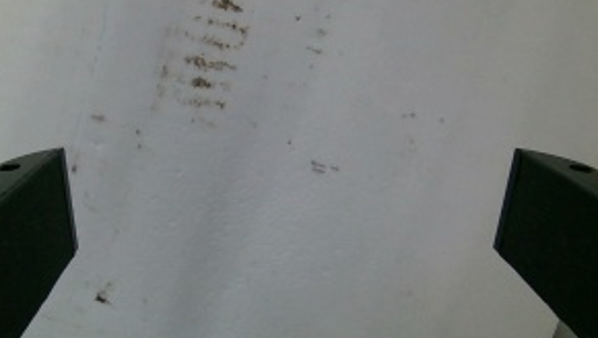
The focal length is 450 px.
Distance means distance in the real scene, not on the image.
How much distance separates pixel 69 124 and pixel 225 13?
10.7 cm

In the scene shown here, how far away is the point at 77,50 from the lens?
0.764 ft

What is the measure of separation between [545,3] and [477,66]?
2.05 inches

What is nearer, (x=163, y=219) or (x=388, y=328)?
(x=163, y=219)

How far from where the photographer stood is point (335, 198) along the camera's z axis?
0.258 meters

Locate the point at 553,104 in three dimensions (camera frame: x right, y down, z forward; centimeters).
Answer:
(14.2, -3.7, 26.9)

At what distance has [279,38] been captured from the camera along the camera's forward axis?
0.246 m

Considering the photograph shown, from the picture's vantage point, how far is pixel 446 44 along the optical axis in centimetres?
25.8

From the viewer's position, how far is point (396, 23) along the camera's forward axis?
9.99 inches

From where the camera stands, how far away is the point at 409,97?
0.258 m

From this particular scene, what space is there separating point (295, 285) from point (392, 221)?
2.60 inches

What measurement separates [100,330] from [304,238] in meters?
0.129

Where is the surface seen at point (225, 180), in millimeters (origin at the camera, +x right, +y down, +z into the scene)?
(-42, 6, 249)

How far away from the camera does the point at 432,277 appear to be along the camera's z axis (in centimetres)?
26.9

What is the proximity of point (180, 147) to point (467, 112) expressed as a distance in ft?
0.531

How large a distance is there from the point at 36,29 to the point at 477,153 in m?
0.256

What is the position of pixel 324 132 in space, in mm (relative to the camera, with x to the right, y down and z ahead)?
(14, -20, 254)

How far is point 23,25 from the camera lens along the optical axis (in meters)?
0.228

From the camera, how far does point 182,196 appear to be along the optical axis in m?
0.247

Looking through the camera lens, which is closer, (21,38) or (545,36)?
(21,38)
